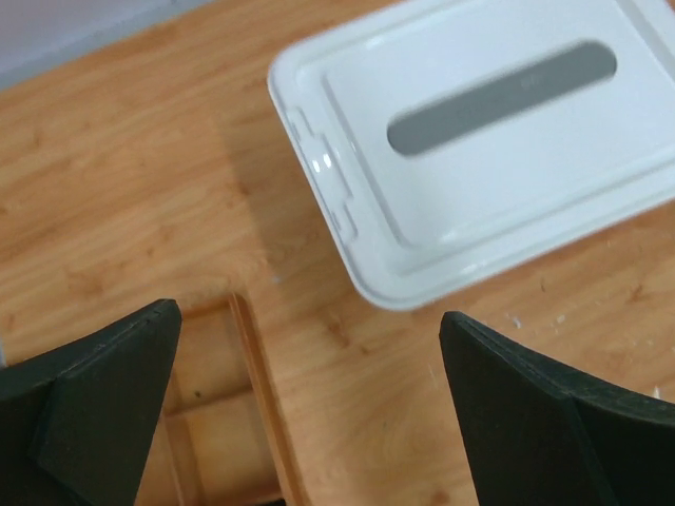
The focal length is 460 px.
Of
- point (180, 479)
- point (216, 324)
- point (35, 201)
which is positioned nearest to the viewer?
point (180, 479)

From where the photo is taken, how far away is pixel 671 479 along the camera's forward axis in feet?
0.186

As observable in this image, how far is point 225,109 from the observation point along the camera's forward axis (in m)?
0.498

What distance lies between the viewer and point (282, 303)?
1.465 ft

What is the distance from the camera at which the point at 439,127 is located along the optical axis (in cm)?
31.7

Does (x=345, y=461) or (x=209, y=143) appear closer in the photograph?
(x=345, y=461)

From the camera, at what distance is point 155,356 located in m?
0.125

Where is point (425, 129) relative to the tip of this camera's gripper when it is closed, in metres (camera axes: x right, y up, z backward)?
(0.070, 0.105, -0.169)

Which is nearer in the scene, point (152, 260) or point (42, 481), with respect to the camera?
point (42, 481)

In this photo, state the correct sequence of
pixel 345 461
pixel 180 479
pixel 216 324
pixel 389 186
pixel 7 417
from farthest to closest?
pixel 216 324 > pixel 345 461 > pixel 180 479 > pixel 389 186 > pixel 7 417

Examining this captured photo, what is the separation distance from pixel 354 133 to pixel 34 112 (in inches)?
16.30

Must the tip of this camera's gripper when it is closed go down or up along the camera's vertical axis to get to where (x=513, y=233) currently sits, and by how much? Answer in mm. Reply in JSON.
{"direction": "up", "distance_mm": 32}

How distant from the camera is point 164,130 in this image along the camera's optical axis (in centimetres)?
49.3

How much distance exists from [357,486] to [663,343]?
309 millimetres

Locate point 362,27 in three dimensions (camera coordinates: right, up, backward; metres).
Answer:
(0.018, 0.166, -0.337)

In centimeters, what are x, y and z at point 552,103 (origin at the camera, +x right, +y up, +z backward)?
(14.6, 10.2, -31.9)

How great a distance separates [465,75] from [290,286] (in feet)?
0.797

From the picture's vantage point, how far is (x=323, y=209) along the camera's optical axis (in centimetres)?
31.4

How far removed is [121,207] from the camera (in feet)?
1.553

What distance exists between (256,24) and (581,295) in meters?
0.452

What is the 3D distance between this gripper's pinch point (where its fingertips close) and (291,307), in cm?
30.1

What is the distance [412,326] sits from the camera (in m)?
0.439

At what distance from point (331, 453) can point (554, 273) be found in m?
0.271

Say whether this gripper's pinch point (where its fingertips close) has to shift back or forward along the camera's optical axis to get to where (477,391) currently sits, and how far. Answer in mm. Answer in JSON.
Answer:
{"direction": "back", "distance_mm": 31}

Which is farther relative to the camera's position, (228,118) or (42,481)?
(228,118)

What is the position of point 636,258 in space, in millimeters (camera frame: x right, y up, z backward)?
(285, -6, -449)

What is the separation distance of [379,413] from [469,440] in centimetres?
31.5
